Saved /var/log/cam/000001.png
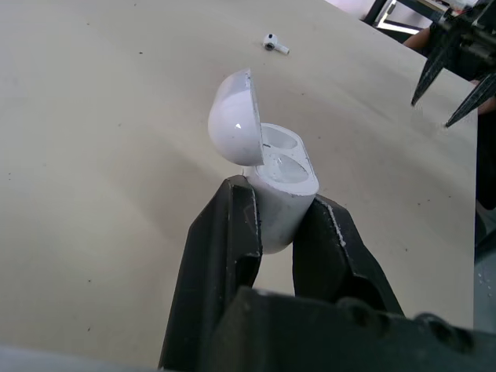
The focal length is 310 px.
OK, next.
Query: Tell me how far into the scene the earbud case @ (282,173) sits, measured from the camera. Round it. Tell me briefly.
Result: I'd say 8 cm.
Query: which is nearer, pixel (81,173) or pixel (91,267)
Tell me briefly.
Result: Pixel (91,267) is the nearer one.
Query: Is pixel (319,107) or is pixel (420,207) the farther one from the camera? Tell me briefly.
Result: Pixel (319,107) sits farther back.
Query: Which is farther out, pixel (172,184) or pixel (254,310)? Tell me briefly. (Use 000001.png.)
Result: I think pixel (172,184).
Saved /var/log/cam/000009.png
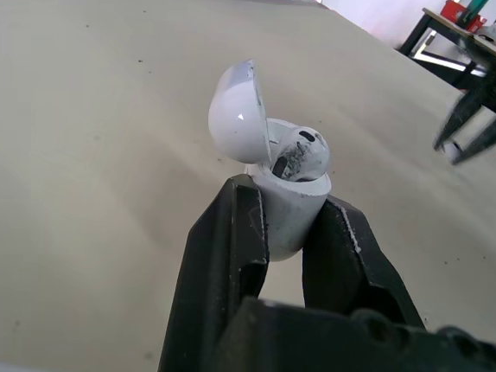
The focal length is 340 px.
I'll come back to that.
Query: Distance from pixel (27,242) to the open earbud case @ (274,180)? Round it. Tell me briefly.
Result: About 9 cm apart.
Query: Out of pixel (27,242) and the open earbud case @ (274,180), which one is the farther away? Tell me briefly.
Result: Pixel (27,242), I'd say.
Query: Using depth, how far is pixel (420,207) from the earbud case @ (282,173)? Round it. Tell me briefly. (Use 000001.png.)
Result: It's about 16 cm.
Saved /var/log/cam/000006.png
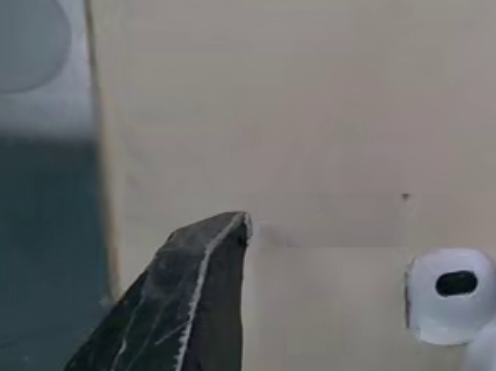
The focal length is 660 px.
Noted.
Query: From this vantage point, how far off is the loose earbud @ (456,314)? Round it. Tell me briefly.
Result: 11 cm, roughly.
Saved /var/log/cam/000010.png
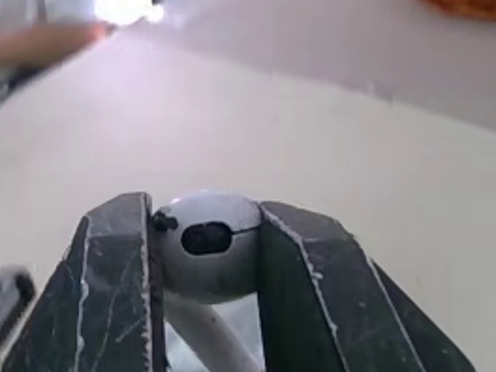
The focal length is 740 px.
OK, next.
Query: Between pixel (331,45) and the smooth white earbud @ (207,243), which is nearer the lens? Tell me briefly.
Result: That's the smooth white earbud @ (207,243).
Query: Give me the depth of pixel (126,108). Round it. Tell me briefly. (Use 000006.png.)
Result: Depth: 13 cm.
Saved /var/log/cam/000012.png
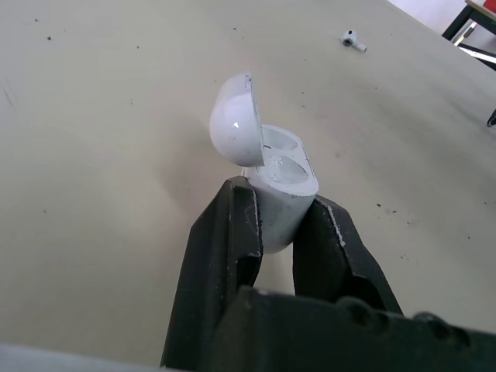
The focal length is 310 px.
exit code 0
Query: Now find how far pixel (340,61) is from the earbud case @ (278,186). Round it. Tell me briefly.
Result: They're about 24 cm apart.
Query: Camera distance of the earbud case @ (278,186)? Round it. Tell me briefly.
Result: Depth: 8 cm.
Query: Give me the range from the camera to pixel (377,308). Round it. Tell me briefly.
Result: Its depth is about 6 cm.
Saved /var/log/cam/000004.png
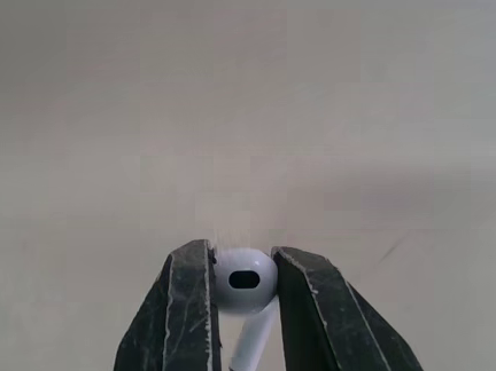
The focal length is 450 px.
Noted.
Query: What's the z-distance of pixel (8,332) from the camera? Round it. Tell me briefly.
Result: It's roughly 11 cm from the lens.
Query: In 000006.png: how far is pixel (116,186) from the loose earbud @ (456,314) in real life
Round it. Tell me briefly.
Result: Looks like 7 cm.
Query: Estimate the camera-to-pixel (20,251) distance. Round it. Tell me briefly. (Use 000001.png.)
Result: It's 10 cm away.
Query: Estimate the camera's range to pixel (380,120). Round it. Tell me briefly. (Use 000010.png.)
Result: Pixel (380,120) sits about 40 cm away.
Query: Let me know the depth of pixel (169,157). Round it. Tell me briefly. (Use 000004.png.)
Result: Somewhere near 11 cm.
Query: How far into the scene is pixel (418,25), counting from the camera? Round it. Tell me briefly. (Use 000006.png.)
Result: I'd estimate 12 cm.
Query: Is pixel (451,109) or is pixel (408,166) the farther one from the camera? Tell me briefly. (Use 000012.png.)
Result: Pixel (451,109), it's more distant.
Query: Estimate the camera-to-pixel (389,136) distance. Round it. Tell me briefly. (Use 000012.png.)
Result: It's about 21 cm away.
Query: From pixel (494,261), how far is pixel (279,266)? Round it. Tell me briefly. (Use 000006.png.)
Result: approx 4 cm
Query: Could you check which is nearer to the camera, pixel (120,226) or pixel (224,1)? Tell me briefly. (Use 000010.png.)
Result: The nearer one is pixel (120,226).
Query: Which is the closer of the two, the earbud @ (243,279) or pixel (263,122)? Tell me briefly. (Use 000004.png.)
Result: The closer one is the earbud @ (243,279).
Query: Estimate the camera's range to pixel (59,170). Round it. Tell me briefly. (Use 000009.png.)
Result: It's roughly 14 cm from the lens.
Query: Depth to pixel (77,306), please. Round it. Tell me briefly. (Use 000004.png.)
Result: Looks like 11 cm.
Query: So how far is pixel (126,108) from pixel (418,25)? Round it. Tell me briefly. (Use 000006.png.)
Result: My estimate is 6 cm.
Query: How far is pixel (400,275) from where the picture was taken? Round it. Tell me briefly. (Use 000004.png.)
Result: 12 cm or so.
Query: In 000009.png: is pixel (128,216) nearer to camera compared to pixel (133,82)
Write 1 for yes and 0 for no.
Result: 1
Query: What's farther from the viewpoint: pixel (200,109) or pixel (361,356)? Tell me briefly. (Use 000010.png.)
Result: It's pixel (200,109).
